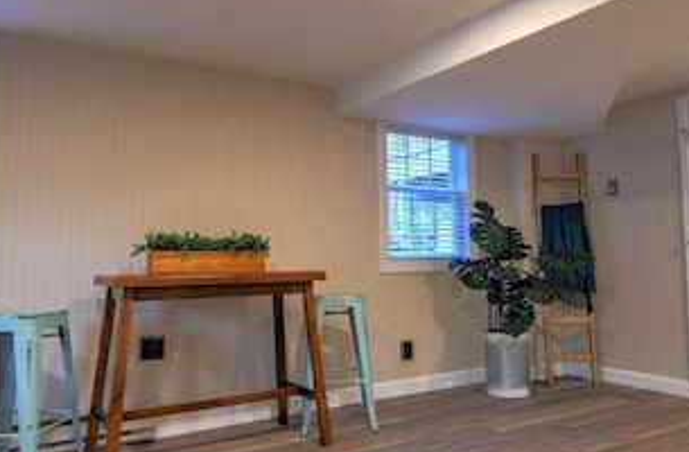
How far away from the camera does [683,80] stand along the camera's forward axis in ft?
11.8

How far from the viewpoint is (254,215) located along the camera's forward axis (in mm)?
3629

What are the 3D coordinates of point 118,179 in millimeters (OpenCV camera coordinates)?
(-1163, -245, 3304)

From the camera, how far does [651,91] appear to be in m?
3.86

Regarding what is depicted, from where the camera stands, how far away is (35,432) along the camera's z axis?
2.37 meters

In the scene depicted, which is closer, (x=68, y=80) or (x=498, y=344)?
(x=68, y=80)

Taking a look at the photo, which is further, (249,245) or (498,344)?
(498,344)

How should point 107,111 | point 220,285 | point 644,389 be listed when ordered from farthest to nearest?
point 644,389, point 107,111, point 220,285

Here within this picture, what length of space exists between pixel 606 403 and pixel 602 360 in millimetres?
784

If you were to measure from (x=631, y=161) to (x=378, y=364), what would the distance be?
2330mm

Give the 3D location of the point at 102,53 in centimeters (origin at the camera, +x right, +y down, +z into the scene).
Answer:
(-124, -91, 331)

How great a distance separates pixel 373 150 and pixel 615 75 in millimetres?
1636

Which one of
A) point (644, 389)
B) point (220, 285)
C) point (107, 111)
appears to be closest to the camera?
point (220, 285)

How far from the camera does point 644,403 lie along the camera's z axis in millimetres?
3521

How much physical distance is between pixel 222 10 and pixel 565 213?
9.39 feet

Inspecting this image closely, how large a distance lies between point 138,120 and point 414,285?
2018mm

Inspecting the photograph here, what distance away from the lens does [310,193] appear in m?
3.80

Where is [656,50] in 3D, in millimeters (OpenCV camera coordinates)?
(1473, -824, 2620)

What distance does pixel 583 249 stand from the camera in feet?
13.9

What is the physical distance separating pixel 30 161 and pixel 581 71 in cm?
280

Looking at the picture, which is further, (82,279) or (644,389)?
(644,389)

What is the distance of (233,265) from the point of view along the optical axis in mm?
2999

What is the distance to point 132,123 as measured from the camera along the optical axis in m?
3.34
